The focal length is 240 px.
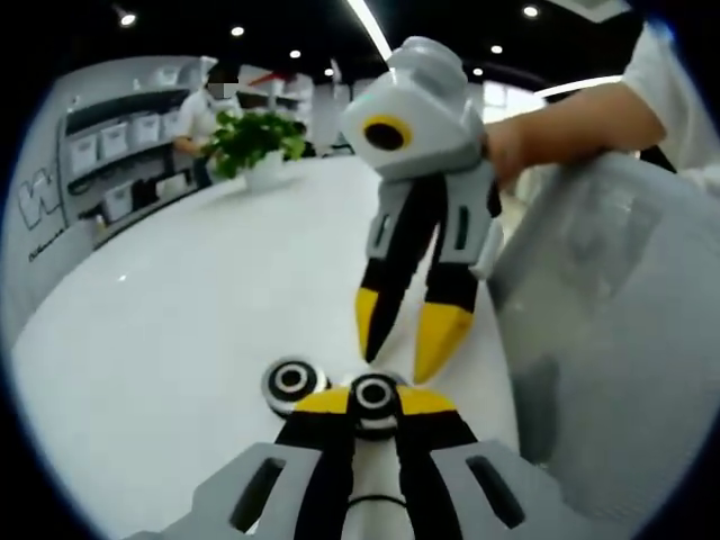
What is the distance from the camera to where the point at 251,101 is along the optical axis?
234.1 centimetres

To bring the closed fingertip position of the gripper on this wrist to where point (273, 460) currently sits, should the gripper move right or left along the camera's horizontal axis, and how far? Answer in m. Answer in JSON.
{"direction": "left", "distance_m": 0.030}

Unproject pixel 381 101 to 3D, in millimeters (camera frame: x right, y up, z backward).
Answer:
(7, 88, -96)

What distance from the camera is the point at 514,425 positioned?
11.0 centimetres

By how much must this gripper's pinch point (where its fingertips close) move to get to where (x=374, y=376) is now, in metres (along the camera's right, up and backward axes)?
(0.000, 0.000, -0.018)

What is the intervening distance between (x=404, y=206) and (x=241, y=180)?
1.200 metres

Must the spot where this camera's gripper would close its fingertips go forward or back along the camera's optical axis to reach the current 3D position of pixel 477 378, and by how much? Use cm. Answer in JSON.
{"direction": "forward", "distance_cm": 3.1}

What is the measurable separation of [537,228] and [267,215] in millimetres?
475

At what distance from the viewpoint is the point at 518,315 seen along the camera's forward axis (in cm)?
20.1

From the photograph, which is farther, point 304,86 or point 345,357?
point 304,86

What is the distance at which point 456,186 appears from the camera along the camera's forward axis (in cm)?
12.5

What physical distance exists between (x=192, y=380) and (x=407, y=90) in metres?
0.237

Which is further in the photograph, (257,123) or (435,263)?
(257,123)

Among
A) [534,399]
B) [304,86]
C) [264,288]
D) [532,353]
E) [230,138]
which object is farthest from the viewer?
[304,86]

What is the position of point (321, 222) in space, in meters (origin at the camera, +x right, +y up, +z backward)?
(-0.083, 0.097, -0.408)

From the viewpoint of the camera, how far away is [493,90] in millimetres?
3263

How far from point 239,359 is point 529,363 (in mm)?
239

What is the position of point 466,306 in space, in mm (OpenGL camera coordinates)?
(50, -15, -114)

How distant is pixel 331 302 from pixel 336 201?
14.00 inches

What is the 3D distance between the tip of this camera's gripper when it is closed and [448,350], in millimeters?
44

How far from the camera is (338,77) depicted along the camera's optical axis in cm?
156.2

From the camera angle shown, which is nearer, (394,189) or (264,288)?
(394,189)

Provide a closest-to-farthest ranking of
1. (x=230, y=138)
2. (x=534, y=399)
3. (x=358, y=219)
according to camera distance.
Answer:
(x=534, y=399) → (x=358, y=219) → (x=230, y=138)

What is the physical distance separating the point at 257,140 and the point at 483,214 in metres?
0.720

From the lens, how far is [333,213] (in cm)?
44.8

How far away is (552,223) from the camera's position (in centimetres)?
18.1

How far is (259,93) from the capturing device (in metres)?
2.207
